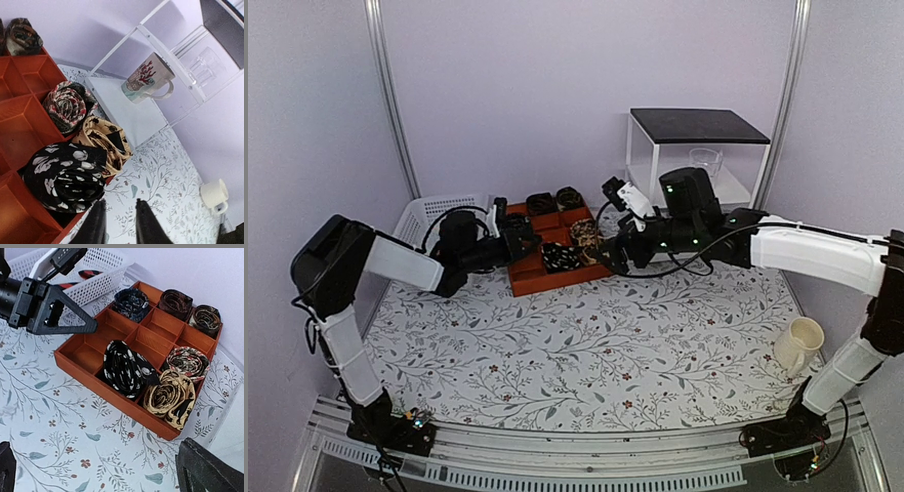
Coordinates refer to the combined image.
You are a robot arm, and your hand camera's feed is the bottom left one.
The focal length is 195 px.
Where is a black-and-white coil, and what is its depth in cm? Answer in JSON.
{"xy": [124, 368], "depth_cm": 32.8}
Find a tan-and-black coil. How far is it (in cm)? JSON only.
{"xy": [171, 398], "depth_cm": 30.0}
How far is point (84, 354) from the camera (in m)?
0.421
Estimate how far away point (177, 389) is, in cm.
31.0
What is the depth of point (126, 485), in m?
0.265
